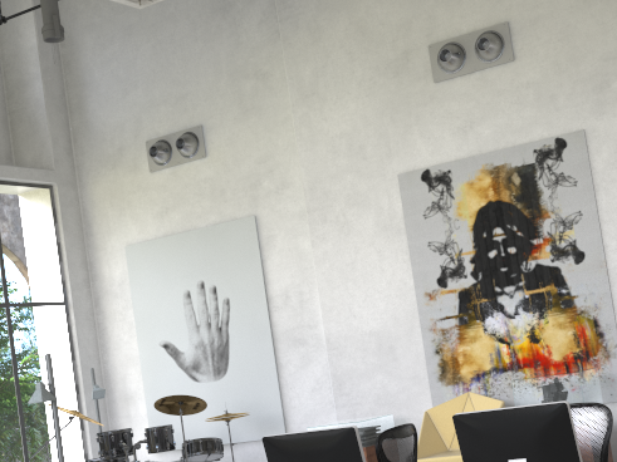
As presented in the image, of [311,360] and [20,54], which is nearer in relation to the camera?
[311,360]

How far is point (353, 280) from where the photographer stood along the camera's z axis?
1368 centimetres

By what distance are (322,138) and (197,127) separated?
7.76 feet

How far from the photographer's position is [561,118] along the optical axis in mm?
12313

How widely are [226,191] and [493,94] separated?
4265 mm

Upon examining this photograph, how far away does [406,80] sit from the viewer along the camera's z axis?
13374 mm

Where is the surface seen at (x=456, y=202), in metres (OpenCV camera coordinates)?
(1.75, -0.33, 12.94)

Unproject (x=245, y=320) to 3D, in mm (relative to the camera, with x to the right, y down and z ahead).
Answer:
(-851, 1230, 15043)

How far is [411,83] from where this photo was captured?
525 inches

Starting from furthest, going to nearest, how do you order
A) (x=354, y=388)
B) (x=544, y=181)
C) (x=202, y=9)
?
(x=202, y=9)
(x=354, y=388)
(x=544, y=181)

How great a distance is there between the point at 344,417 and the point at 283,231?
2694 mm

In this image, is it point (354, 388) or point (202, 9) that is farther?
point (202, 9)

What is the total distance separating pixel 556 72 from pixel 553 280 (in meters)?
2.33

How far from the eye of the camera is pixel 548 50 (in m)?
12.4

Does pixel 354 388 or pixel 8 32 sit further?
pixel 8 32

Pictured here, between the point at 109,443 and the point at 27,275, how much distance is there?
3332cm

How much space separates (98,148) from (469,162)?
6.24 meters

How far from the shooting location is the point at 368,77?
538 inches

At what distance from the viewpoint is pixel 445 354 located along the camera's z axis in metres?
12.9

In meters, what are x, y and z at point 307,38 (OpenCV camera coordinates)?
(-0.01, -2.43, 14.15)

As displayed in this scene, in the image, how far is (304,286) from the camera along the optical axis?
14.6m

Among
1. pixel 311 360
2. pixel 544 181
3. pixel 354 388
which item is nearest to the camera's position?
pixel 544 181

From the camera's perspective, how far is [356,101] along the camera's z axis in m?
13.7
